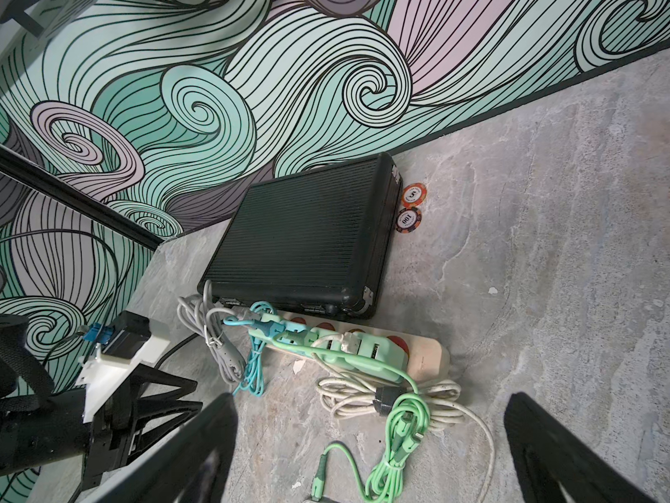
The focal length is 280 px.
Camera distance of the point at (357, 429)? Roughly is fine. Reply in plain English.
I'd say 29 centimeters.
The point at (115, 455) is how far from the point at (164, 117)? Roughly is fine. Reply in plain English.
48 centimeters or so.
Of the point at (164, 117) and the point at (37, 389), which one is farther from the camera? Reply in plain English.
Farther: the point at (164, 117)
